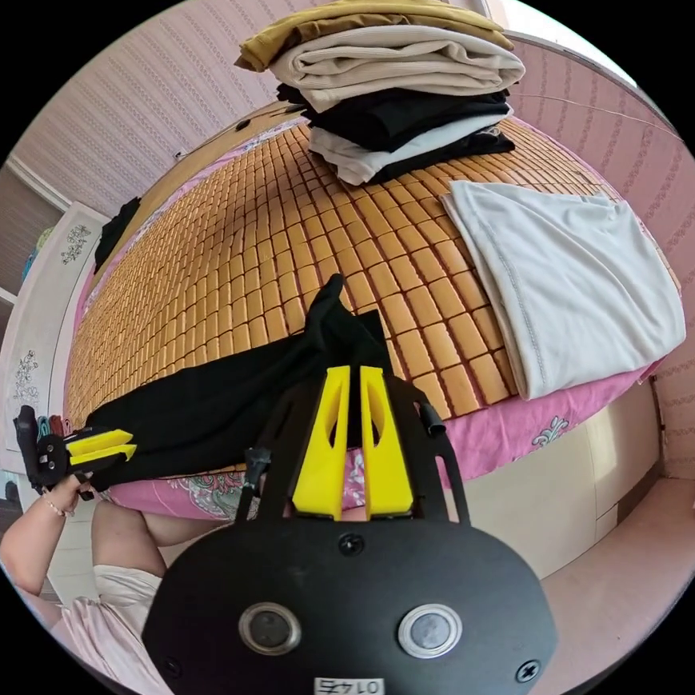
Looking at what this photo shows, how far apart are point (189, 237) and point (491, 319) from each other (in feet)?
2.04

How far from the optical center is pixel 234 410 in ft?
0.77

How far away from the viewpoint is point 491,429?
16.8 cm

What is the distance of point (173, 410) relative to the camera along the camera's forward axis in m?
0.26

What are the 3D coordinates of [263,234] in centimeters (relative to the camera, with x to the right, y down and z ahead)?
(-13.4, -18.3, 32.5)

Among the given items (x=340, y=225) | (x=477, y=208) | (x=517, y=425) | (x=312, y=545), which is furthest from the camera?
(x=340, y=225)

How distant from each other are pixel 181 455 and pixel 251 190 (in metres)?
0.53

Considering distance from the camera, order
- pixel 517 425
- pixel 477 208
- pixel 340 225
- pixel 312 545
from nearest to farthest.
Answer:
1. pixel 312 545
2. pixel 517 425
3. pixel 477 208
4. pixel 340 225

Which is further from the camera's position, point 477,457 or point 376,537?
point 477,457

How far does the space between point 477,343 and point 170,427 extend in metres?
0.40

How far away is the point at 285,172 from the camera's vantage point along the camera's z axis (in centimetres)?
40.2

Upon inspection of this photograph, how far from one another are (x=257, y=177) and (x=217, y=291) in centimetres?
34.9

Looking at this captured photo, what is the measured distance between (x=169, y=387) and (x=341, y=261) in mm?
314

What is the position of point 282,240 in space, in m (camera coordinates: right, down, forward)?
(-0.095, -0.159, 0.306)

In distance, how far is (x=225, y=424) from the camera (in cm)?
23.5

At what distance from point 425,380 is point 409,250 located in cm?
14.8

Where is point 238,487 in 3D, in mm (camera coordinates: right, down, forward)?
(-132, 163, 217)

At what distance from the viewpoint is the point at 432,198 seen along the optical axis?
260mm

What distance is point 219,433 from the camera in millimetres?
234

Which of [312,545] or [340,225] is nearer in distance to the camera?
[312,545]

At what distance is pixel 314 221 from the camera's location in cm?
30.2

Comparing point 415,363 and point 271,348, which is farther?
point 271,348

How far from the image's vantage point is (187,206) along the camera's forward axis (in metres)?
0.54
